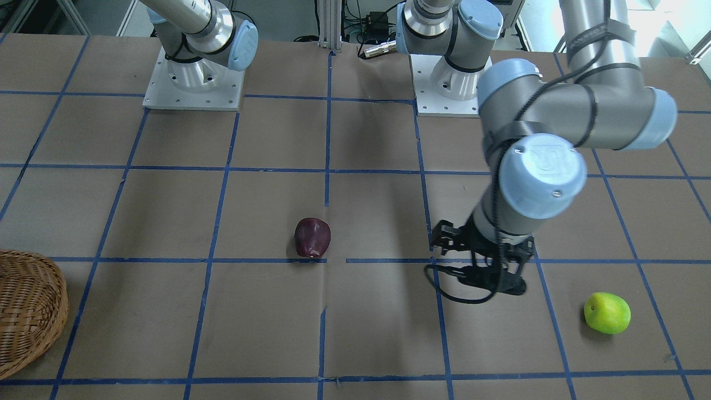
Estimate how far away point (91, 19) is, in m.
2.474
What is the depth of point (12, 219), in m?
0.866
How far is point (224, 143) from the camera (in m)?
0.998
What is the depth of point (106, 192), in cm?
90.9
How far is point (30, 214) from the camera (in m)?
0.873
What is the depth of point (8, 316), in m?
0.744
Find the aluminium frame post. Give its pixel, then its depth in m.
(330, 11), 1.089 m
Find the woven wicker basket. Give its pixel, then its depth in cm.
(39, 318), 74.5 cm
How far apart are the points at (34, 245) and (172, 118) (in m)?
0.428
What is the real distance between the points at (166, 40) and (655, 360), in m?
1.293
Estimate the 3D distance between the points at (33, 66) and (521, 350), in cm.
146.1
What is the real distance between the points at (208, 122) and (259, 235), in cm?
37.3
